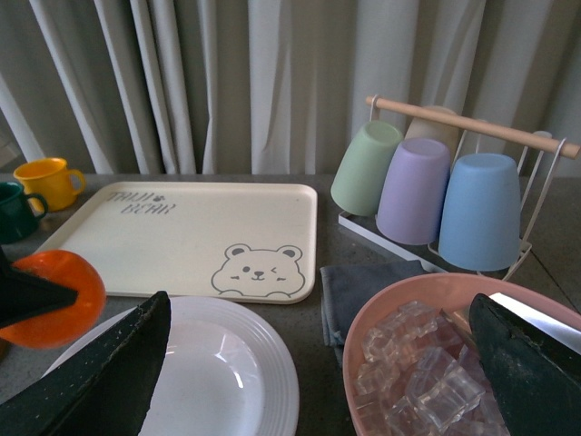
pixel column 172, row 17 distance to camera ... 21.0 in
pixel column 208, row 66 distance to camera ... 22.5 in
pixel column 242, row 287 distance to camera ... 17.0 in
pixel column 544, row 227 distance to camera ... 20.8 in
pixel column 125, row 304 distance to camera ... 16.4 in
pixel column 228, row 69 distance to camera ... 23.4 in
